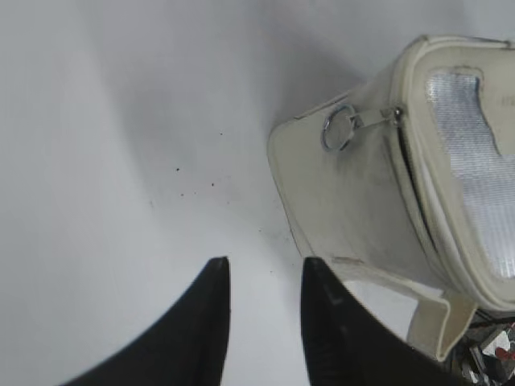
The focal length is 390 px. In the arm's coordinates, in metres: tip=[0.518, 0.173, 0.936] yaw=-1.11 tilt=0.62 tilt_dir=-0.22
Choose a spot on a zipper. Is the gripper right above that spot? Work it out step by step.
Zipper: at (405, 153)
Going straight down, the gripper lands at: (162, 253)
Gap right in the image ≈ 0.089 m
Gap up in the image ≈ 0.055 m
Image right, in the arm's axes = (cos(yaw), sin(yaw)) = (cos(-1.11), sin(-1.11)) = (0.445, -0.896)
Image up, in the arm's axes = (-sin(yaw), cos(yaw)) = (0.896, 0.445)
Move = gap right × image right + gap up × image up = 0.089 × (0.445, -0.896) + 0.055 × (0.896, 0.445) = (0.089, -0.055) m
Goal = tip + move = (0.518, 0.173) + (0.089, -0.055) = (0.607, 0.118) m
Length of the move = √(0.089² + (-0.055)²) = 0.105 m
Lined up (within 0.02 m)? 0.105 ≥ 0.02, so no
